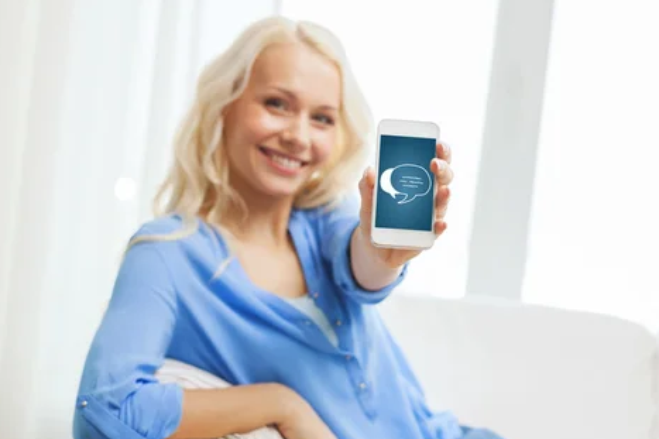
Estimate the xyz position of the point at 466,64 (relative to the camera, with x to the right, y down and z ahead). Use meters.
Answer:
(0.34, -0.39, 2.25)

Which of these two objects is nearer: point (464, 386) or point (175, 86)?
point (464, 386)

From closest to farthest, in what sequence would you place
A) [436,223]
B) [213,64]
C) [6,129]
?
[436,223] < [213,64] < [6,129]

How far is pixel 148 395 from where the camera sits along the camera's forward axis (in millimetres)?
1193

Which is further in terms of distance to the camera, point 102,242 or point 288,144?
point 102,242

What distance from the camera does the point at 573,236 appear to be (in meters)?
2.23

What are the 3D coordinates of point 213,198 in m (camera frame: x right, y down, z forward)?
(-0.19, -0.03, 1.48)

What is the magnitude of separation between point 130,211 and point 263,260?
693 mm

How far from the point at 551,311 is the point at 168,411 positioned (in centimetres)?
88

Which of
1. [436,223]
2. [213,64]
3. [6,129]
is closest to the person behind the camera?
[436,223]

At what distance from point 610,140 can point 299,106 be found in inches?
42.1

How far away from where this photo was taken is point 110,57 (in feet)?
6.61

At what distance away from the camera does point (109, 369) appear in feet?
3.93

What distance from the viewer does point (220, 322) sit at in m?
1.34

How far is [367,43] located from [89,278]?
33.9 inches

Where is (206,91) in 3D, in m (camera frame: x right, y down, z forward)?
(-0.20, -0.21, 1.46)

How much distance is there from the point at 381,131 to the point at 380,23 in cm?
103

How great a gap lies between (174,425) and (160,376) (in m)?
0.08

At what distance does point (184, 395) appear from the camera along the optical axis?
124cm

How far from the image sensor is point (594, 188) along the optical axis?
2213 mm

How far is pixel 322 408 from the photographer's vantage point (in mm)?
1364

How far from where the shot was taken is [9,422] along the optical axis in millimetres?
1956

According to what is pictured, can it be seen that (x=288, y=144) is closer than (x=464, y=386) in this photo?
Yes
